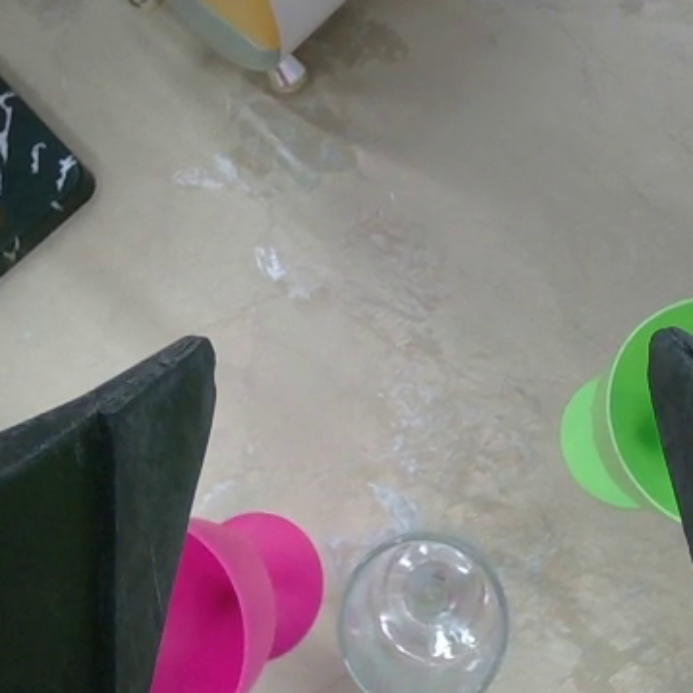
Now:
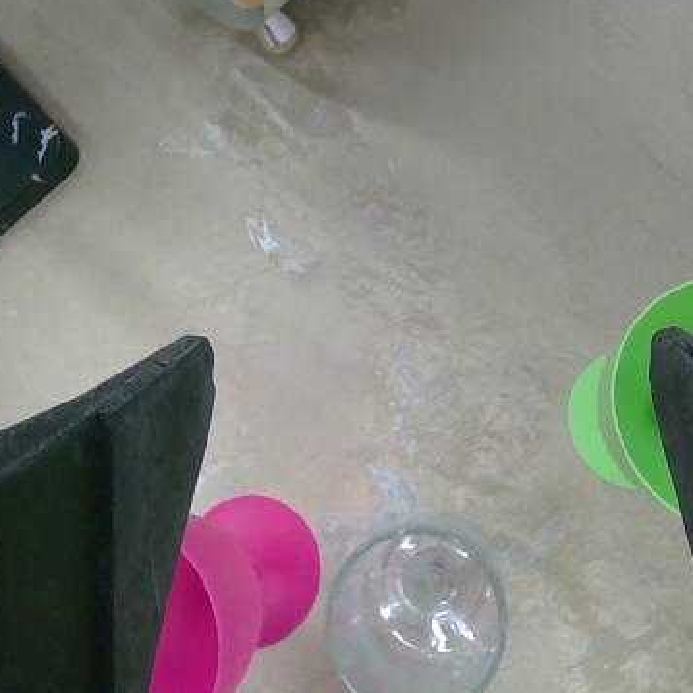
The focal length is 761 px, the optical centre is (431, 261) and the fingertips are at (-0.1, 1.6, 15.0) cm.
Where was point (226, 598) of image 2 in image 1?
[250, 602]
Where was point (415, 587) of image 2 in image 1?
[417, 600]
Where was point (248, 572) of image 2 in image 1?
[265, 580]
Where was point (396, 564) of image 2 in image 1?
[397, 580]
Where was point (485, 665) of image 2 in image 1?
[484, 672]
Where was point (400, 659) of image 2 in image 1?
[404, 666]
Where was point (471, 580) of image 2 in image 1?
[470, 591]
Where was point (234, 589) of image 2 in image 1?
[256, 595]
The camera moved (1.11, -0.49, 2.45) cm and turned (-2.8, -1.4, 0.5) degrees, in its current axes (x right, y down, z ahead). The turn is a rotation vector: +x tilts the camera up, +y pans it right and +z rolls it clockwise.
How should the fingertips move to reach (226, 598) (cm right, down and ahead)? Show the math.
Same point in image 1: (250, 602)
Lens distortion: small
Without the rotation = (250, 602) rotated by (2.8, 1.4, -0.5) degrees = (276, 558)
Parallax in x = 276 - 226 = 50 px
Pixels from centre = 276 - 431 = -155 px
Depth = (focal length * move right - pixels from centre * move ahead) / parallax = (761 * 1.11 - (-155) * 2.45) / 50 = (844.71 - (-379.75)) / 50 = 1224.46 / 50 = 24.5 cm
Right of the camera: about -6.7 cm
Down from the camera: about 10.9 cm
Offset = (right, down, depth) - fingertips = (-6.7, 10.9, 24.5) - (-0.1, 1.6, 15.0) = (-6.6, 9.3, 9.5) cm
Between the fingers? no
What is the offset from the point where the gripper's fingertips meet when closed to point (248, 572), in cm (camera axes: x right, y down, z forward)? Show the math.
Same point in image 1: (265, 580)
Lens distortion: small
Without the rotation = (265, 580) rotated by (2.8, 1.4, -0.5) degrees = (290, 537)
Parallax in x = 290 - 248 = 42 px
Pixels from centre = 290 - 431 = -141 px
Depth = (focal length * move right - pixels from centre * move ahead) / parallax = (761 * 1.11 - (-141) * 2.45) / 42 = (844.71 - (-345.45)) / 42 = 1190.16 / 42 = 28.3 cm
Right of the camera: about -6.9 cm
Down from the camera: about 11.7 cm
Offset = (right, down, depth) - fingertips = (-6.9, 11.7, 28.3) - (-0.1, 1.6, 15.0) = (-6.8, 10.1, 13.3) cm
Between the fingers? no
